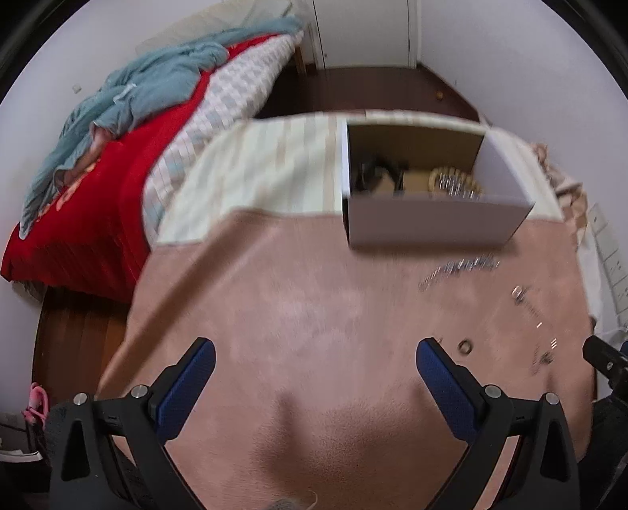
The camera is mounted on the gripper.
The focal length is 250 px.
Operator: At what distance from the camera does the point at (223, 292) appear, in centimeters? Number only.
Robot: 22.8
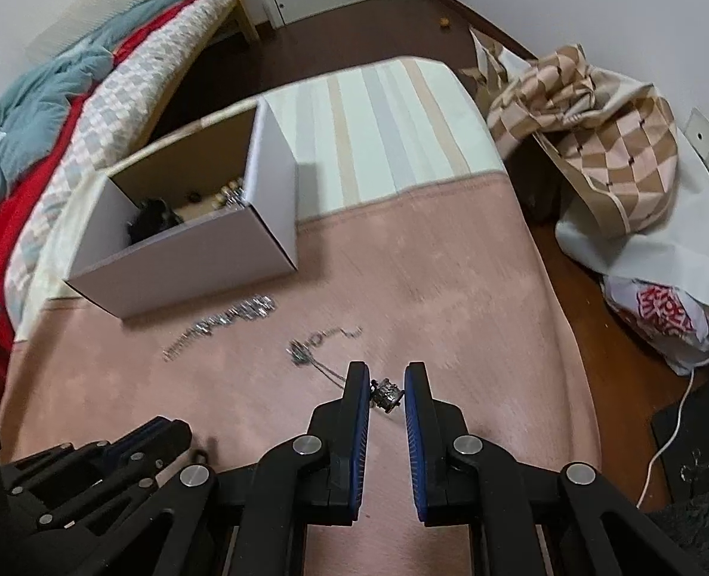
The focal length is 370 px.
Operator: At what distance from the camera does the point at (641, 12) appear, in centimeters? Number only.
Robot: 39.3
